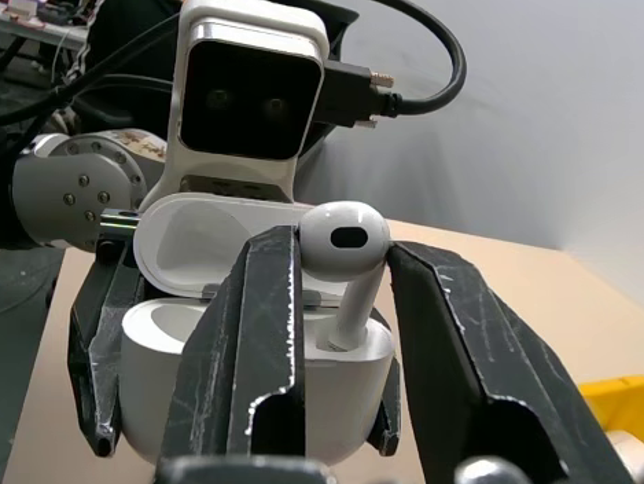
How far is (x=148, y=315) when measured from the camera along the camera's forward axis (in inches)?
4.41

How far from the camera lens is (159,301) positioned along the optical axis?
0.404 ft

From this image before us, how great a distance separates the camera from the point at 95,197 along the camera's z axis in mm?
243

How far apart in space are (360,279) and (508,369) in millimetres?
43

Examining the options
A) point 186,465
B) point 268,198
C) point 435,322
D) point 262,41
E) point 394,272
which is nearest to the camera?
point 186,465

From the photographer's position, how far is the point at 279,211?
0.495 feet

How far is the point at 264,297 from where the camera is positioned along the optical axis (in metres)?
0.072

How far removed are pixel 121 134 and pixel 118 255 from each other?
0.441ft

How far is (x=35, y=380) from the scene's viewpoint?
319 millimetres

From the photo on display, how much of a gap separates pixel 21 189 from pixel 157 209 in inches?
5.82

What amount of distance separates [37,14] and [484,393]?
175.1 centimetres

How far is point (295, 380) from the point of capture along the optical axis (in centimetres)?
6.1

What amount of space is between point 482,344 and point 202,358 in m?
0.034

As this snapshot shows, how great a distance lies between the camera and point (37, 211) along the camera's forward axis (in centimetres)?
25.0

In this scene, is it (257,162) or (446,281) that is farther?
(257,162)

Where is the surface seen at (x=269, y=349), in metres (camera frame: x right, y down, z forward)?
(-0.006, 0.013, 0.064)

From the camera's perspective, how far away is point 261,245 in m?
0.087

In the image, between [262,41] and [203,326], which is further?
[262,41]

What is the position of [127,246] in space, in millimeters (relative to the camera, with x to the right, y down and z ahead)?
(-52, 1, 144)

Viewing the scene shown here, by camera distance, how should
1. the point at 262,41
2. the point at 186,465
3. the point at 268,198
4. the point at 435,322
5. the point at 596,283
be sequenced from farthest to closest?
1. the point at 596,283
2. the point at 268,198
3. the point at 262,41
4. the point at 435,322
5. the point at 186,465

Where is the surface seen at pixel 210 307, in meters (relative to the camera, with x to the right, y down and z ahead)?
(-0.015, 0.009, 0.074)

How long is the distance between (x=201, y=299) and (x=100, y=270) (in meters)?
0.027

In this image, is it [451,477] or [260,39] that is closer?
[451,477]
